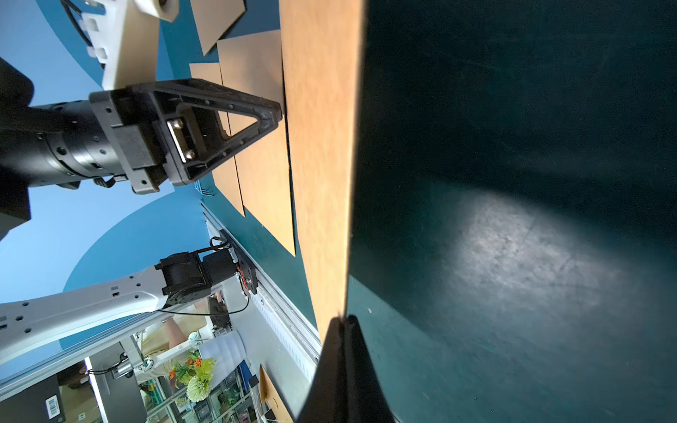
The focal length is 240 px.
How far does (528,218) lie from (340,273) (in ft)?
0.300

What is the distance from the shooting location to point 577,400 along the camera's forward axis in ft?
0.368

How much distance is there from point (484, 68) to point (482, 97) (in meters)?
0.011

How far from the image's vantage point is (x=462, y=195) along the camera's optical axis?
129 mm

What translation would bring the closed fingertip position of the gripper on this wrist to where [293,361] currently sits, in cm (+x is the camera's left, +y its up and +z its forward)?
(8.3, -22.7, 33.5)

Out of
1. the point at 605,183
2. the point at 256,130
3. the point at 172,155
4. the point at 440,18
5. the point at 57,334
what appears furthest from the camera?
the point at 57,334

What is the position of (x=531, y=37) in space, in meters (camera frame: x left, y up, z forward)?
(-0.076, 0.058, 0.093)

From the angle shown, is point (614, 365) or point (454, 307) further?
point (454, 307)

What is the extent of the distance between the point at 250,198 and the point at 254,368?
2.193 ft

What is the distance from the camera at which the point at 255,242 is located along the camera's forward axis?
0.429 m

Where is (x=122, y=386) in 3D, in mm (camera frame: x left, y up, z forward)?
(780, -636, 857)

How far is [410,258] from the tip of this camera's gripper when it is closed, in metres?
0.087

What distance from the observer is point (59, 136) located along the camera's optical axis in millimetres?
178

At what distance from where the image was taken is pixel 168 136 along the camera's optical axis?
17.0cm

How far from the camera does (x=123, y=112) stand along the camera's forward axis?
0.156 metres

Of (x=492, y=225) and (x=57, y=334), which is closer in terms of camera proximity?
(x=492, y=225)

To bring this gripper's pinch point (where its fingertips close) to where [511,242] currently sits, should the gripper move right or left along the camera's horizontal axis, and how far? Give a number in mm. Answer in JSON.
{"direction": "right", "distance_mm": 84}

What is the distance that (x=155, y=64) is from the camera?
177 mm

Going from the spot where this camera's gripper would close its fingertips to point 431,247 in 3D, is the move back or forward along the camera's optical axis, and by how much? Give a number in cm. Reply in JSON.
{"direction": "forward", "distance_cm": 5.6}

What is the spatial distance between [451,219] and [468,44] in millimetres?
82

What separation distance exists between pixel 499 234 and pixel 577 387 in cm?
7.3

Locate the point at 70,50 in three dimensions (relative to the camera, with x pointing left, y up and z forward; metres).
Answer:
(0.597, 0.302, 0.524)

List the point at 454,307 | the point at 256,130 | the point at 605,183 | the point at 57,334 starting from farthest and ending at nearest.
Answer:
the point at 57,334 > the point at 256,130 > the point at 454,307 > the point at 605,183

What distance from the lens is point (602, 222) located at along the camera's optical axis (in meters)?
0.091

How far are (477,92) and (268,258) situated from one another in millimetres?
366

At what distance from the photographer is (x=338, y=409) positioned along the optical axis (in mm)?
63

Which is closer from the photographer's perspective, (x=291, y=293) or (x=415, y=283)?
(x=415, y=283)
